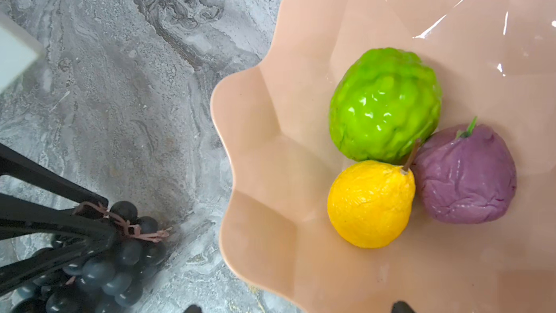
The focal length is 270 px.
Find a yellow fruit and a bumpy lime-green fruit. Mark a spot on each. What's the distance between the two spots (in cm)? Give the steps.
Yellow fruit: at (372, 193), depth ≈ 15.1 cm
Bumpy lime-green fruit: at (388, 96), depth ≈ 14.8 cm
Offset in the image plane ≈ 5.1 cm
Depth offset = 15.1 − 14.8 = 0.3 cm
Straight-line distance = √(offset in the image plane² + depth offset²) = √(5.1² + 0.3²) = 5.1 cm
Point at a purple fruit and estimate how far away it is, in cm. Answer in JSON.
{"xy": [464, 171], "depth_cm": 14.5}
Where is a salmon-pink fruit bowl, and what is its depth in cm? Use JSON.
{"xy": [517, 287], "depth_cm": 14.6}
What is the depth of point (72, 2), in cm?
34.7
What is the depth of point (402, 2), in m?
0.20
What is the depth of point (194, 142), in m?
0.25
